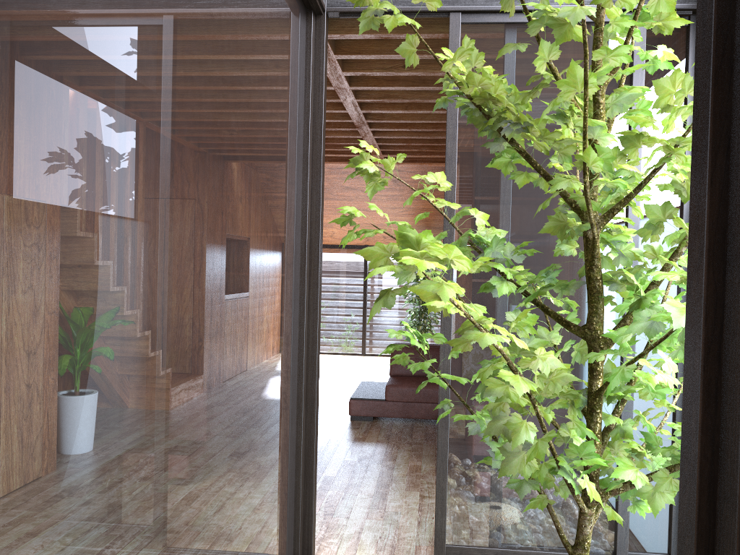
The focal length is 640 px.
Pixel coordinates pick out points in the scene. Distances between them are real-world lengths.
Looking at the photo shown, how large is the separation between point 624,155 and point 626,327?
16.4 inches

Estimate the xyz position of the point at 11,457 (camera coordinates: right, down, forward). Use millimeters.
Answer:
(-489, 234, 851)

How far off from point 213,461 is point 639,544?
73.8 inches

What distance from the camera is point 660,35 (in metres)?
2.57

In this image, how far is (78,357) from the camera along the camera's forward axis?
100 cm

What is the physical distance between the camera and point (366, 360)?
8.60 metres

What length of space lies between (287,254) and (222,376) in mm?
778

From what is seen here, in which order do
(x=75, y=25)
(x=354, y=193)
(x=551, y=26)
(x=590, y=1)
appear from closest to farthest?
1. (x=75, y=25)
2. (x=551, y=26)
3. (x=590, y=1)
4. (x=354, y=193)

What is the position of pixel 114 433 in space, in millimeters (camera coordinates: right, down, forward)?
(-466, 268, 1122)

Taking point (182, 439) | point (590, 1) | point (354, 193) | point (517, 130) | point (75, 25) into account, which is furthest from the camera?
point (354, 193)

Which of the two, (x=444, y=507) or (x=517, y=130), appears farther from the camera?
(x=444, y=507)

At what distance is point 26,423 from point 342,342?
324 inches

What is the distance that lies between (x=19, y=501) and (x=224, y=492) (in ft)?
2.96

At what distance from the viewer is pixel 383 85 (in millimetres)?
3736

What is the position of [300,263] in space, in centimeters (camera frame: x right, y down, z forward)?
(-32, -7, 259)

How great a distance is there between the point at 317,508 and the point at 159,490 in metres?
2.10

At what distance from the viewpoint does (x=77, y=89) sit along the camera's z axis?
979 millimetres

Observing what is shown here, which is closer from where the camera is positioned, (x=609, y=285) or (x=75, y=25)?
(x=75, y=25)

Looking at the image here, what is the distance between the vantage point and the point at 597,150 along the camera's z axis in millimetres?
1527

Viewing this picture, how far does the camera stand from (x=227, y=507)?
1755mm

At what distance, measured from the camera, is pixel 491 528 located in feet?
8.58

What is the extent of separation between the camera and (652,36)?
2572 mm

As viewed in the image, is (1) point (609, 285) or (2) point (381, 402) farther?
(2) point (381, 402)
